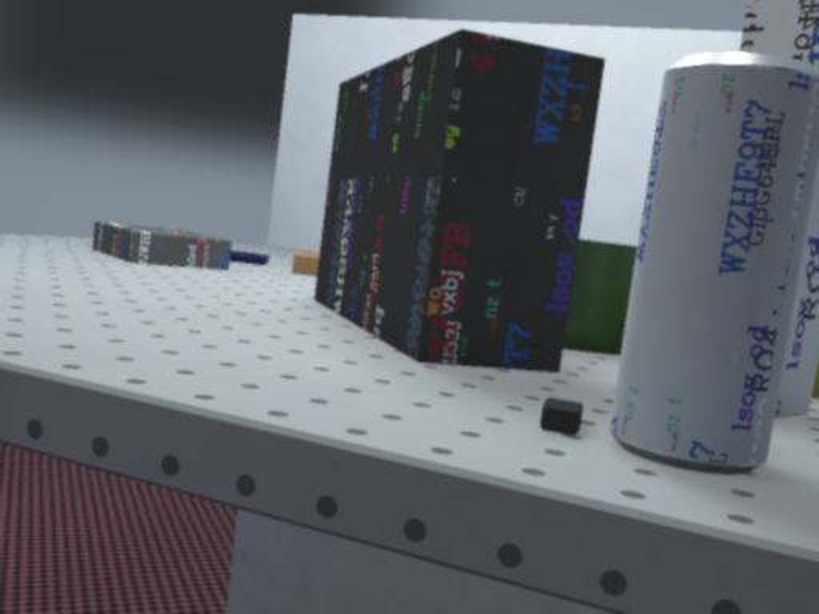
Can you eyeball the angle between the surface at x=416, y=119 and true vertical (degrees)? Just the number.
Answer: 0
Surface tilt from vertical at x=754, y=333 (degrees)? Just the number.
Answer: 0
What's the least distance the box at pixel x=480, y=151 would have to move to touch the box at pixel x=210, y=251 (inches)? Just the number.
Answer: 7.9
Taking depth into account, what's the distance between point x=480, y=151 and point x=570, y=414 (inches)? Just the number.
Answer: 6.5
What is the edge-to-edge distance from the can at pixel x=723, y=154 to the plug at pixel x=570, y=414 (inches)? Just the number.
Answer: 0.4
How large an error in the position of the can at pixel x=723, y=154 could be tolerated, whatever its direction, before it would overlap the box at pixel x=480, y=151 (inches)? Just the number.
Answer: 4.9
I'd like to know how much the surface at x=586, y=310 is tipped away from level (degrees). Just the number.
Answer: 84
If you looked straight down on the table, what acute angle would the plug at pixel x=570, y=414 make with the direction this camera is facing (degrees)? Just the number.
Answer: 13
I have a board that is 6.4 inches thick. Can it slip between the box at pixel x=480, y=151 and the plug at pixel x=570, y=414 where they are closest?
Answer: nope
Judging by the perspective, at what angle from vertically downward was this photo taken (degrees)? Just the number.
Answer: 84
